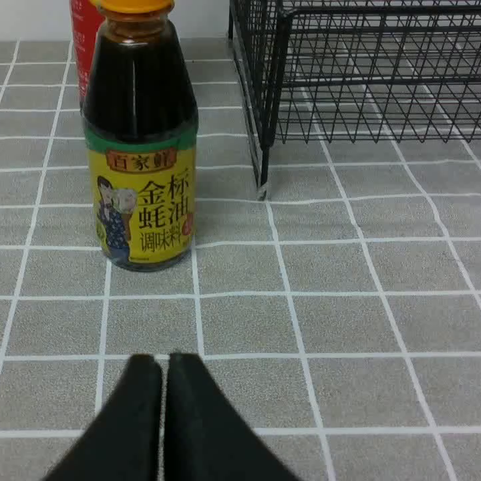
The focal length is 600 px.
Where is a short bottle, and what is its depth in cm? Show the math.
Pixel: (141, 153)
Opposite edges: (85, 135), (196, 135)
Size in pixels = 196 - 85 = 111 px
Real size ≈ 5.4 cm
Depth = focal length * real size / size in pixels = 600 * 5.4 / 111 = 29.2 cm
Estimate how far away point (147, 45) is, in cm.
25.9
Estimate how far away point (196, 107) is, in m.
0.297
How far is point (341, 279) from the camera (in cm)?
33.0
